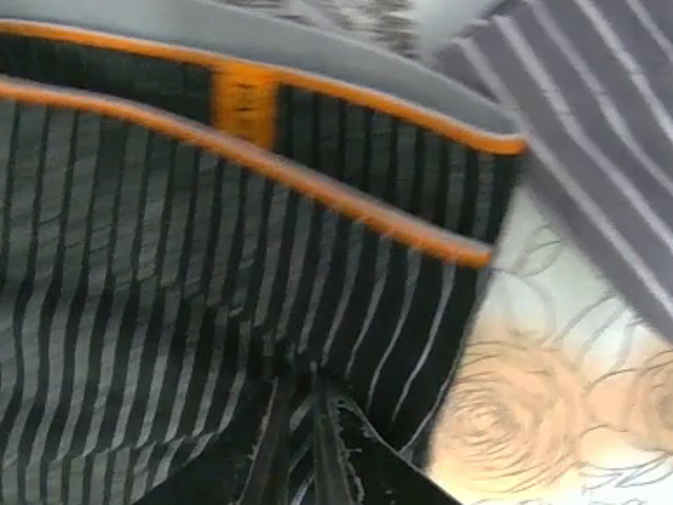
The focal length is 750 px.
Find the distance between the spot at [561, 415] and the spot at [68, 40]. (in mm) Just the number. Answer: 122
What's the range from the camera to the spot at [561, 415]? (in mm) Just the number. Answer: 154
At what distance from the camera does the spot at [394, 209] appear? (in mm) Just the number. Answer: 138
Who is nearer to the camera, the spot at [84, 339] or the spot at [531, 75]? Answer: spot at [531, 75]
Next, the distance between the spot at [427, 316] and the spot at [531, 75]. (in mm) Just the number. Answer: 47
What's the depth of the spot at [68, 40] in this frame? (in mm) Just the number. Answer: 141
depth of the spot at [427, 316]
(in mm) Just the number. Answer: 142
